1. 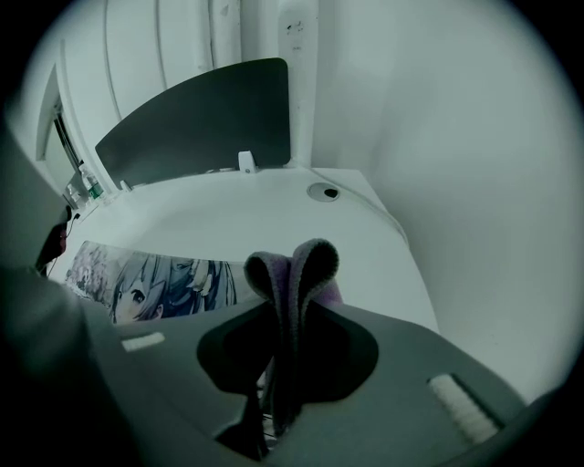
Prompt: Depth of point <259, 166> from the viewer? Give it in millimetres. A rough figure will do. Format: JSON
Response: {"estimate_mm": 344}

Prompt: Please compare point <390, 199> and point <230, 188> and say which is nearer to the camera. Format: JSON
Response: {"estimate": "point <230, 188>"}

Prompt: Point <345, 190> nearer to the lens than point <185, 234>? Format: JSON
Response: {"estimate": false}

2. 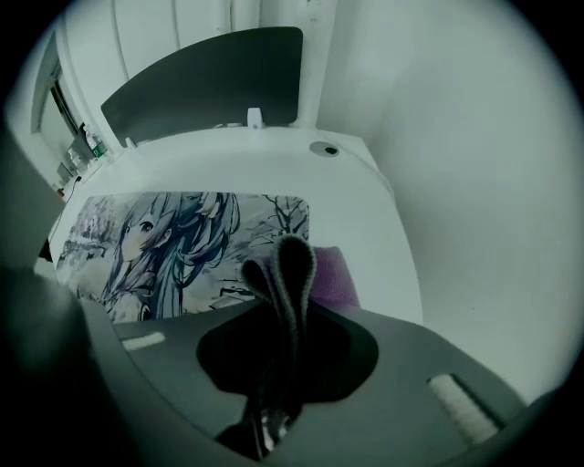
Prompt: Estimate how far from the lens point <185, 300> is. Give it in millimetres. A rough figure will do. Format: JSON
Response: {"estimate_mm": 119}

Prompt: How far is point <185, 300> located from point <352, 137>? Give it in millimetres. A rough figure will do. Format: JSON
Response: {"estimate_mm": 492}

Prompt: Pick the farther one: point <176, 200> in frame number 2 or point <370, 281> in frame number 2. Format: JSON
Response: {"estimate": "point <176, 200> in frame number 2"}

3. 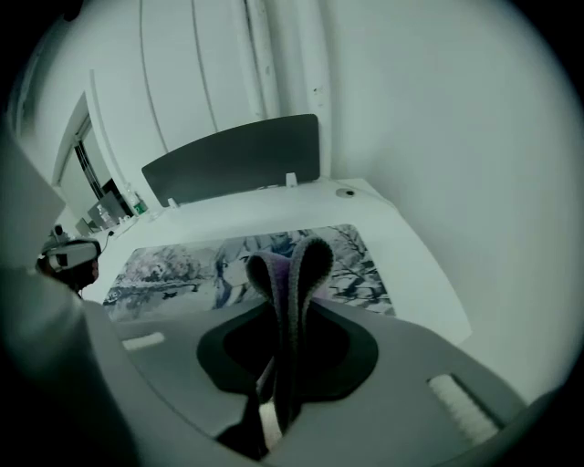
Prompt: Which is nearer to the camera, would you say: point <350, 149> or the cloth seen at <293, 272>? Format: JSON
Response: {"estimate": "cloth seen at <293, 272>"}

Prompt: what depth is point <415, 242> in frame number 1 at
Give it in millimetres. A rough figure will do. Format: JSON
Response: {"estimate_mm": 275}

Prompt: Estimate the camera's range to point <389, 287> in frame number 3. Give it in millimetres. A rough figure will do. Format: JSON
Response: {"estimate_mm": 200}

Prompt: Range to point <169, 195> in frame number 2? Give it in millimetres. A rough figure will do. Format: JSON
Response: {"estimate_mm": 195}

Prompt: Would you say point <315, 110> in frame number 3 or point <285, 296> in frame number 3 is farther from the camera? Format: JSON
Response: {"estimate": "point <315, 110> in frame number 3"}

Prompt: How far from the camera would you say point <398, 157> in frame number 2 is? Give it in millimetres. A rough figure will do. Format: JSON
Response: {"estimate_mm": 298}

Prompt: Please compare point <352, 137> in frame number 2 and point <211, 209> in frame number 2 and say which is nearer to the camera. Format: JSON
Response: {"estimate": "point <211, 209> in frame number 2"}

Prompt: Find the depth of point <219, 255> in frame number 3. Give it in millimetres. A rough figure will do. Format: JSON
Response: {"estimate_mm": 307}

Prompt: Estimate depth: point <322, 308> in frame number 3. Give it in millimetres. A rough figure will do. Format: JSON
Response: {"estimate_mm": 74}

